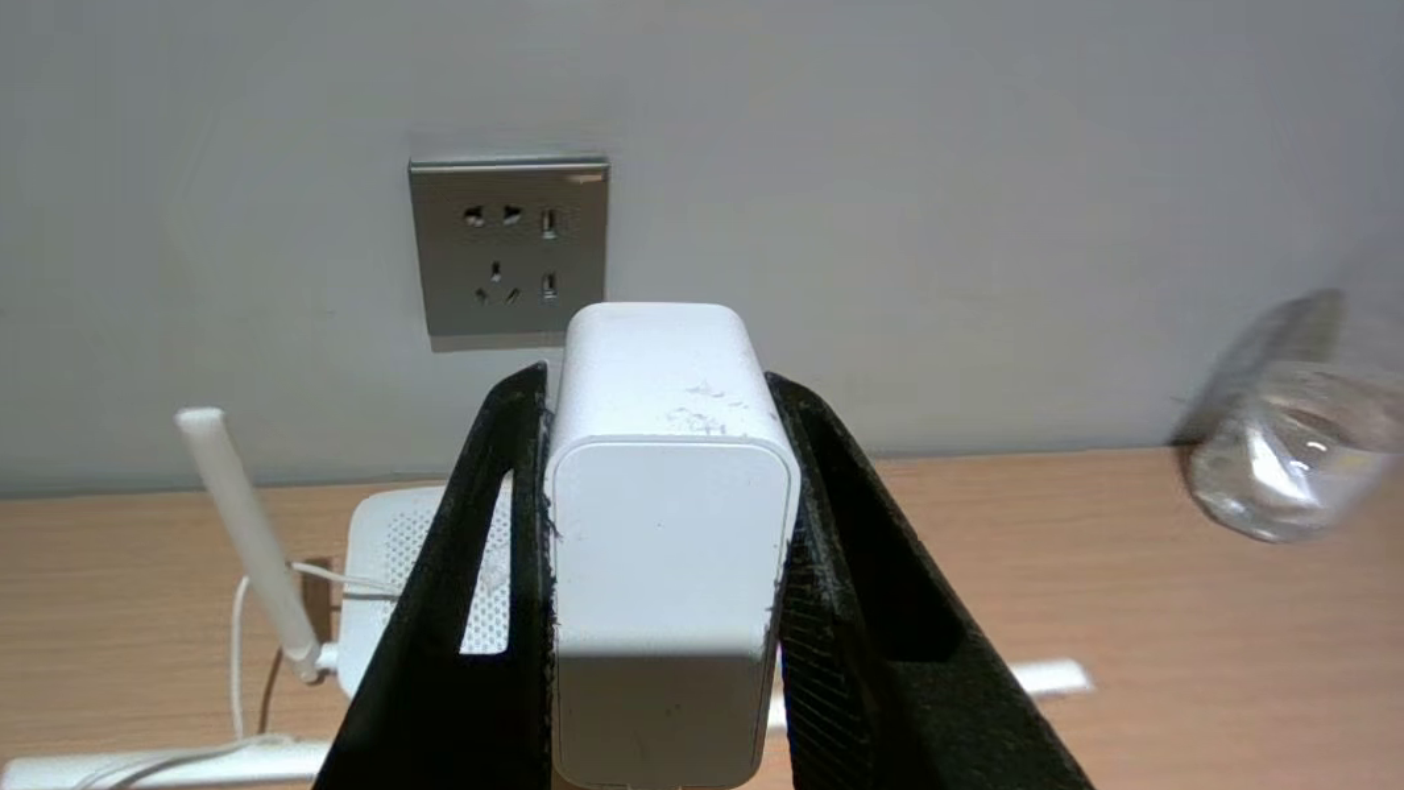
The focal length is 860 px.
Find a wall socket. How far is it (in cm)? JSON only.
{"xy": [509, 248], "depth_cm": 37.4}
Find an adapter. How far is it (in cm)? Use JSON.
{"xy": [669, 570], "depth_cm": 9.2}
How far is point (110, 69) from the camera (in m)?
0.32
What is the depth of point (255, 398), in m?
0.41
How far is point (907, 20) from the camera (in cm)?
34.0
